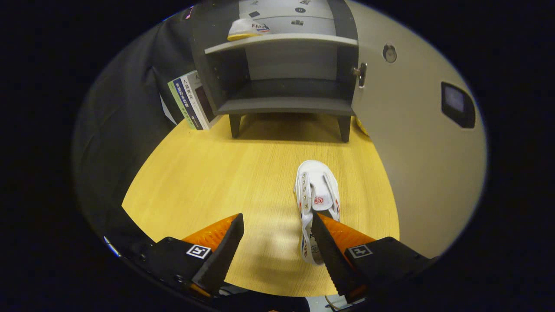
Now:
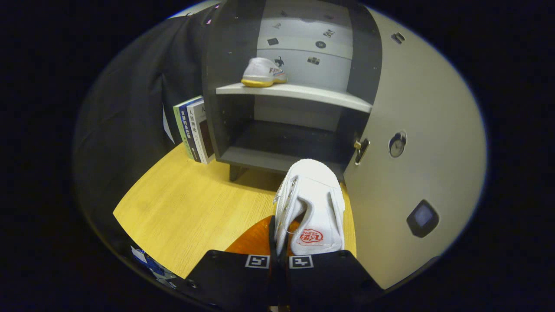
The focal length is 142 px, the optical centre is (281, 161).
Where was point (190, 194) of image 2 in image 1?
[194, 159]
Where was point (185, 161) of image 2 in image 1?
[187, 133]
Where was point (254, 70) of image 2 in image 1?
[237, 27]
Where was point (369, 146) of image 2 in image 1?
[367, 67]
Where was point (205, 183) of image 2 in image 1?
[208, 146]
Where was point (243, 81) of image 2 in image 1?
[229, 37]
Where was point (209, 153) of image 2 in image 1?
[210, 117]
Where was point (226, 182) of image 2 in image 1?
[229, 140]
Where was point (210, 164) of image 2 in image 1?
[212, 129]
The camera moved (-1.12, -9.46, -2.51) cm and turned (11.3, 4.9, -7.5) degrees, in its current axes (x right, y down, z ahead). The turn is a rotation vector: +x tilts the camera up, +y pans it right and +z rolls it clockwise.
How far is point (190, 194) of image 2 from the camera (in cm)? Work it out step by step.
In image 1: (194, 159)
Lens distortion: too large to triangulate
Depth ≈ 39.0 cm
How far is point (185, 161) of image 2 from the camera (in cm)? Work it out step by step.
In image 1: (187, 133)
Lens distortion: too large to triangulate
Depth ≈ 51.3 cm
